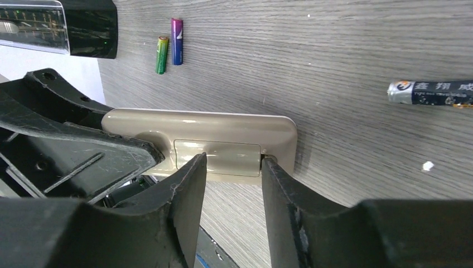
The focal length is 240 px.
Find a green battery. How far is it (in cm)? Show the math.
Location: (163, 42)
Edge pixels: (160, 74), (163, 36)
Span in pixels = sqrt((163 - 160)^2 + (74 - 36)^2) = 38 px
True span: about 4.3 cm
Distance = focal length * true span / span in pixels = 240 * 4.3 / 38 = 27.2 cm
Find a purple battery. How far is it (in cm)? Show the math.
Location: (176, 22)
Edge pixels: (177, 19), (177, 65)
Span in pixels = 65 - 19 = 46 px
True span: about 4.2 cm
Distance = focal length * true span / span in pixels = 240 * 4.2 / 46 = 21.9 cm
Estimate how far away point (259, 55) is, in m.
0.169
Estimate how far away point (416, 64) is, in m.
0.103
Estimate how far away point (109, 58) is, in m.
0.407
